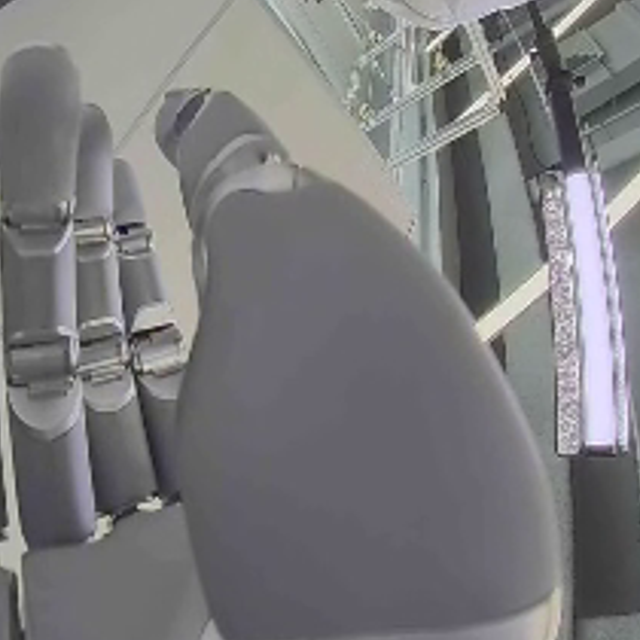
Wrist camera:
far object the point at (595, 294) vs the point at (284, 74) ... the point at (284, 74)
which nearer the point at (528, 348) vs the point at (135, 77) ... the point at (135, 77)
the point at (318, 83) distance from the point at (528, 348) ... 2.0 m
